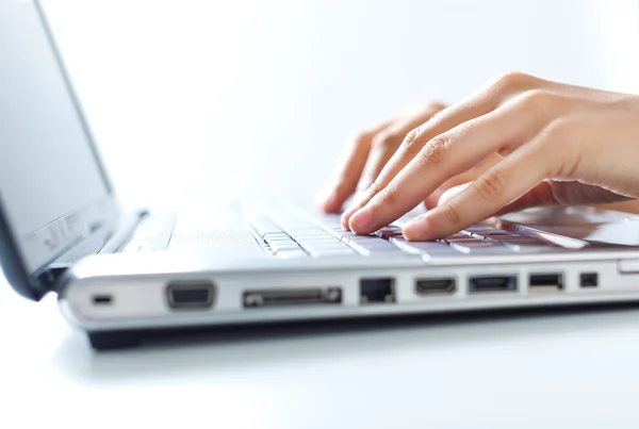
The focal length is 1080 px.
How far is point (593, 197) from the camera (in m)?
0.583
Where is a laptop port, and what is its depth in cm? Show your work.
Pixel: (292, 297)
Edges: (244, 299), (341, 295)
Size in pixels = sqrt((341 - 244)**2 + (299 - 295)**2) = 97 px
Physical size ~ 3.7 cm
Distance from the camera = focal length * physical size / size in pixels = 1080 * 3.7 / 97 = 41.2 cm
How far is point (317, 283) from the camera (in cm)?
41.0
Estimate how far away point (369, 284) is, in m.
0.418
